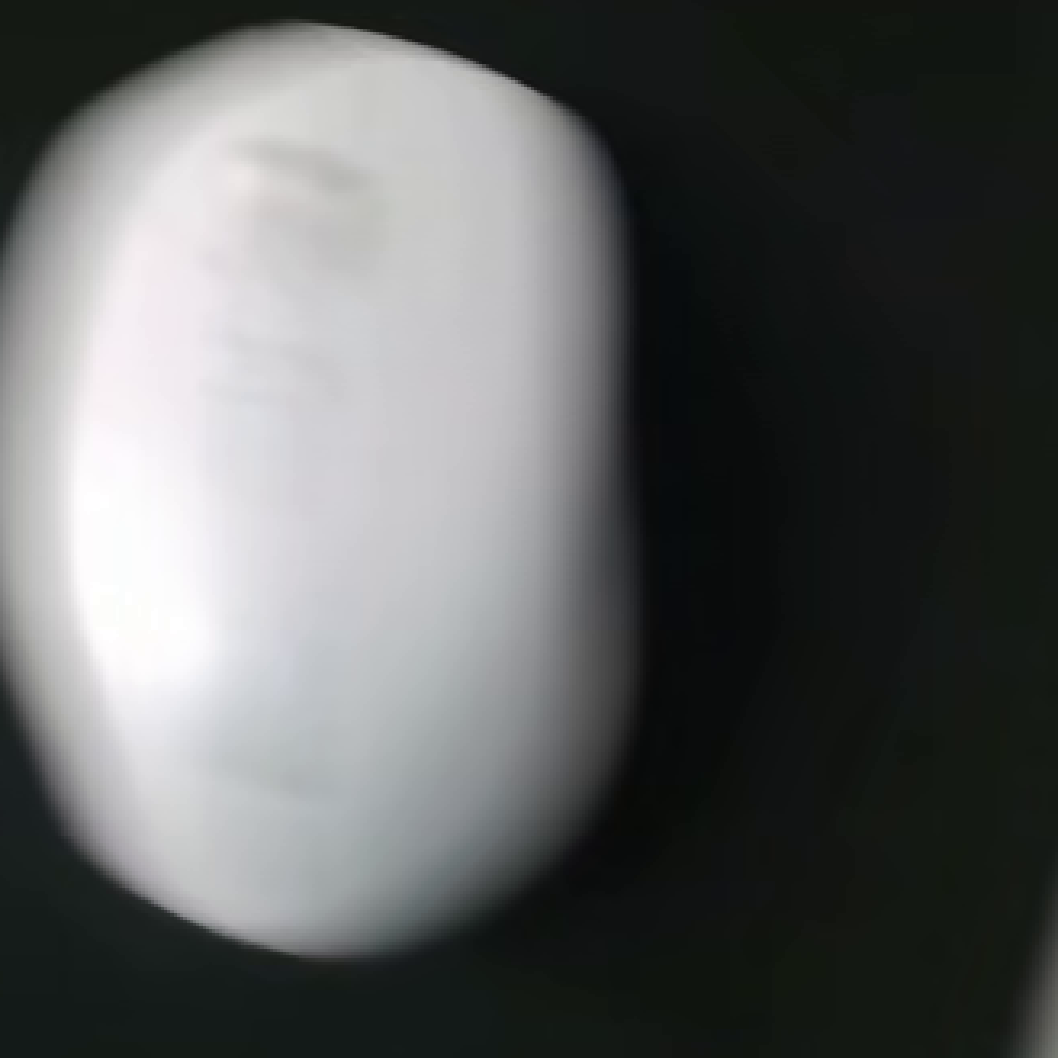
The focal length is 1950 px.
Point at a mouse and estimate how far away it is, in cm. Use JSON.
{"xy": [307, 483], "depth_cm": 21.8}
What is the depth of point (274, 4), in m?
0.247
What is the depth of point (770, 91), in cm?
23.8
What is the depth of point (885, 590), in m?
0.238
